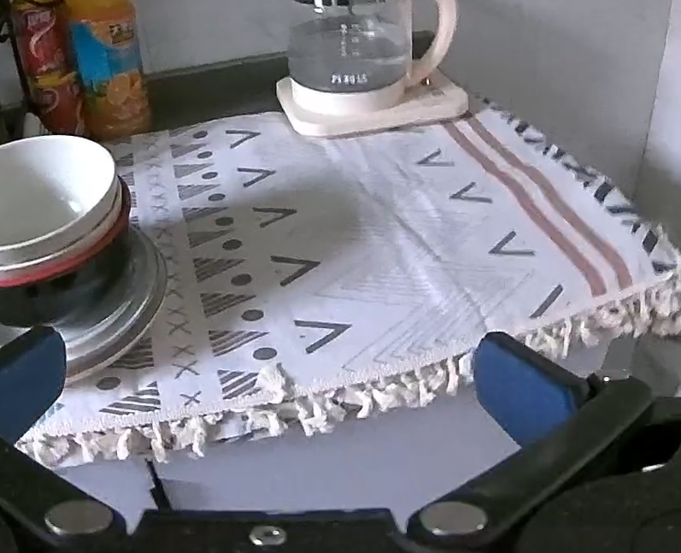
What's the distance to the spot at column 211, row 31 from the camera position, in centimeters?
82.0 cm
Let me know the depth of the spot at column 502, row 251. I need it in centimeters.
59.0 cm
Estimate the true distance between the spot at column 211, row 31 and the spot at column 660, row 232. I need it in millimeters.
632 mm
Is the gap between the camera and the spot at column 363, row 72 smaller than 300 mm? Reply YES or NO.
NO
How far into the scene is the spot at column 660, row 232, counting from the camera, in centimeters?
60.6 cm
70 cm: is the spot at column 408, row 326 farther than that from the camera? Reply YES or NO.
NO
